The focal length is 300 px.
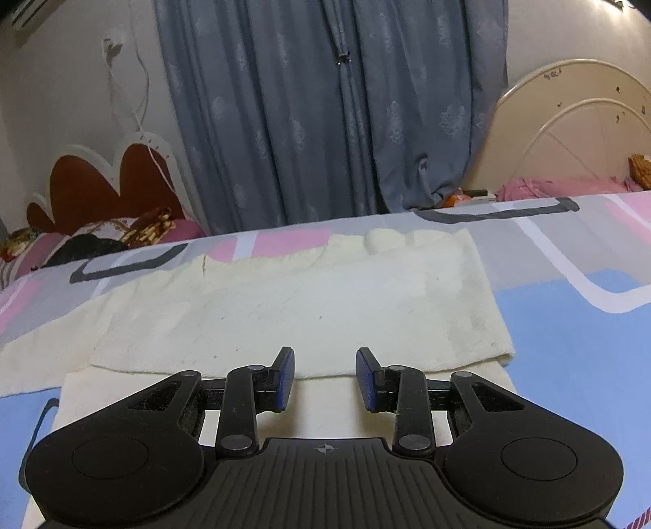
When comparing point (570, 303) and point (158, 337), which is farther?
point (158, 337)

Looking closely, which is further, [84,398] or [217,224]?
[217,224]

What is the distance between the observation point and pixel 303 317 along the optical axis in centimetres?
20.8

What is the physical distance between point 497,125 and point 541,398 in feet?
3.76

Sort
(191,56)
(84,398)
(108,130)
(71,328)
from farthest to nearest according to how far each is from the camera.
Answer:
(108,130), (191,56), (71,328), (84,398)

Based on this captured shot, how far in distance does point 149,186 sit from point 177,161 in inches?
7.14

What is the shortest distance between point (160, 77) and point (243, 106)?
465 millimetres

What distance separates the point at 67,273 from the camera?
370 millimetres

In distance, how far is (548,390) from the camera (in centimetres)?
12.4

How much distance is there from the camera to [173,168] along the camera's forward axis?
43.39 inches

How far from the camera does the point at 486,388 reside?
0.07 meters

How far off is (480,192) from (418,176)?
297 mm

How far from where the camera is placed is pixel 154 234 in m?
1.07

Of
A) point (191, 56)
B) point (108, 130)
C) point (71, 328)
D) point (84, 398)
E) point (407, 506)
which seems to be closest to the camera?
point (407, 506)

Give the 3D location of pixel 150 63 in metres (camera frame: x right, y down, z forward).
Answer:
(-0.752, -0.932, 0.860)

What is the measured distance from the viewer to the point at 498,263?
0.711 ft

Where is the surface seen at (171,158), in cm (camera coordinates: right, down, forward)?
(-66.0, -52.4, 107.7)

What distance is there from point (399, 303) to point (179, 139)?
4.069 ft

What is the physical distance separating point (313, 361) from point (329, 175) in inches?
41.22

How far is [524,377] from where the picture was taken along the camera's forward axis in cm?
13.5

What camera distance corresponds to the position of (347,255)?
264mm

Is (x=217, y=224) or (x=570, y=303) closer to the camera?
(x=570, y=303)

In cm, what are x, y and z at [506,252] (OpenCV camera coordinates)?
(15.6, -2.5, 22.6)
